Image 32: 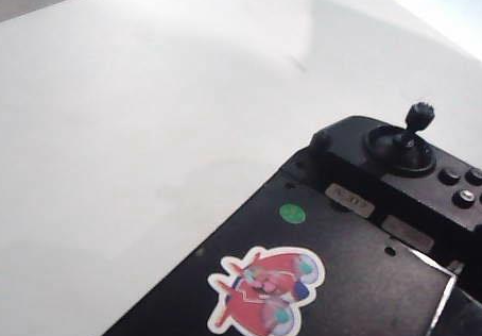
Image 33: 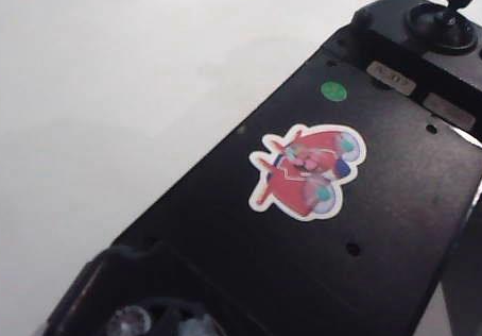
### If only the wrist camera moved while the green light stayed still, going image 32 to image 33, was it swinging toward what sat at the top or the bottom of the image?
the bottom

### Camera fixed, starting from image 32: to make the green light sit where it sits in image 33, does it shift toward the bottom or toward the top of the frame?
toward the top

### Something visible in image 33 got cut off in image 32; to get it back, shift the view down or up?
down

